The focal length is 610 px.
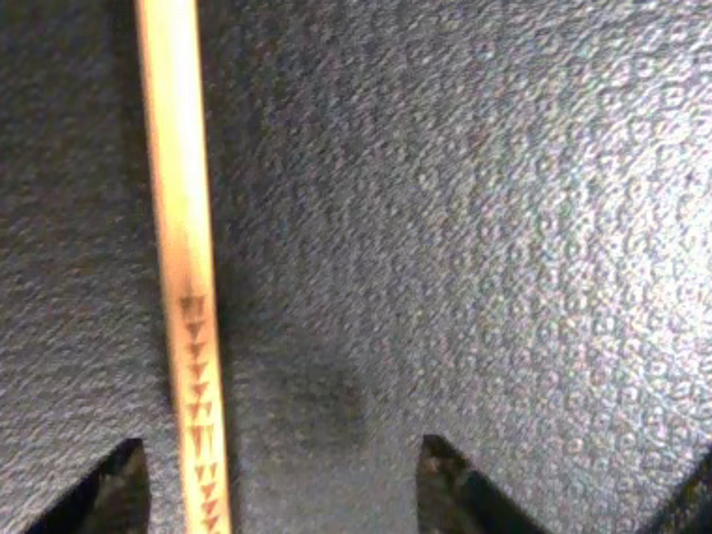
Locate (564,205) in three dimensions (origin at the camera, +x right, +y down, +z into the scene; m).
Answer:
(0.032, -0.010, 0.098)

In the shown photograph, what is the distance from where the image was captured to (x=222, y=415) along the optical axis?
3.83 inches

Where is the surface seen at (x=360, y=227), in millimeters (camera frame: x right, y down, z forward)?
(0, -6, 96)

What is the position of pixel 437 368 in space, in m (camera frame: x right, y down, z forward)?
(0.013, 0.017, 0.105)

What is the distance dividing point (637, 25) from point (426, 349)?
0.058 meters

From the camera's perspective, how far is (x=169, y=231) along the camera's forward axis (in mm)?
86

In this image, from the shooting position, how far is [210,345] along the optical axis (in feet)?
0.302

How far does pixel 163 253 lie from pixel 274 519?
0.056 metres

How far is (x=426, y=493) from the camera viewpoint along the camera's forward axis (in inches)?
3.57

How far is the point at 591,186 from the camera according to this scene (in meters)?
0.098

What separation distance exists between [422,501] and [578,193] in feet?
0.172

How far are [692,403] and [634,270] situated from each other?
0.029 metres

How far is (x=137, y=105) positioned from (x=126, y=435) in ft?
0.185

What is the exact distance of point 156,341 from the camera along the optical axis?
0.321 ft

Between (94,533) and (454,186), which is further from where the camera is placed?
(454,186)

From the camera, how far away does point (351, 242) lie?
3.79 inches

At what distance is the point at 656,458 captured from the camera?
0.380 ft

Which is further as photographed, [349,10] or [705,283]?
[705,283]

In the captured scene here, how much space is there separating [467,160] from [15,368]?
0.081 metres

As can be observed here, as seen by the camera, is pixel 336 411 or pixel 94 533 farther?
pixel 336 411

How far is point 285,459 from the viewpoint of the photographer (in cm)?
10.8
